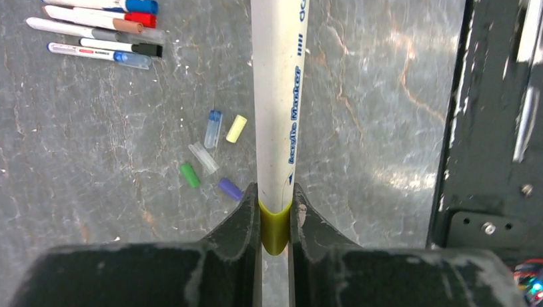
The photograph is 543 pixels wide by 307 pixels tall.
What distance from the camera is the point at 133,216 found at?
0.374m

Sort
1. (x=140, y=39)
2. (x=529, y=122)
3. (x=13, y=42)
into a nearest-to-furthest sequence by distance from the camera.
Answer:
(x=529, y=122)
(x=140, y=39)
(x=13, y=42)

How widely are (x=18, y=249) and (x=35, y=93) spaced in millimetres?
223

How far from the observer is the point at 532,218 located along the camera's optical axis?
28.2 centimetres

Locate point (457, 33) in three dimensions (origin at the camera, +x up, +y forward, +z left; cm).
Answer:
(11.9, 27.7, -18.4)

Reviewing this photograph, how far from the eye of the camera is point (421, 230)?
1.015ft

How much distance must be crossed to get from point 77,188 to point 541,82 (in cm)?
54.1

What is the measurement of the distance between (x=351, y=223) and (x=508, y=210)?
159mm

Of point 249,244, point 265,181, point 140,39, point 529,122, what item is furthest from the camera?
point 140,39

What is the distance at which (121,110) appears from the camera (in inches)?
14.04

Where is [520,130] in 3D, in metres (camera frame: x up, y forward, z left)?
(0.023, 0.275, -0.247)

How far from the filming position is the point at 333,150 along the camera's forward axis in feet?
1.035

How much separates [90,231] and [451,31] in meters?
0.490

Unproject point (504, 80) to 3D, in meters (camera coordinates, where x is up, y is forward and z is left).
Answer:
(0.072, 0.275, -0.231)

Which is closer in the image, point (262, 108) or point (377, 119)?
point (262, 108)

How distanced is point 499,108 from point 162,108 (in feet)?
1.194

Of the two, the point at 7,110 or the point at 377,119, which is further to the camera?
the point at 7,110

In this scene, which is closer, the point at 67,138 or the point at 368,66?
the point at 368,66

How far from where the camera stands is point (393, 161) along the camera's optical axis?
305 mm

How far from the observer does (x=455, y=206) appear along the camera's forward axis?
0.298 m

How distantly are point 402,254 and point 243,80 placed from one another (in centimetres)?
30.9

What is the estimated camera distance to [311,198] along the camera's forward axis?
0.328 meters

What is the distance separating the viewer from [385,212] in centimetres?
31.4
